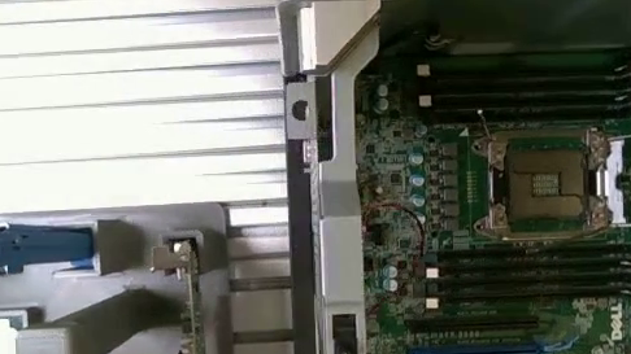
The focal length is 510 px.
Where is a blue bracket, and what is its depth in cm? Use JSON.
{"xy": [11, 248], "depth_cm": 23.6}
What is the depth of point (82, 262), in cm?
34.3
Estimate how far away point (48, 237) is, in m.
0.278
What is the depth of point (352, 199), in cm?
21.5
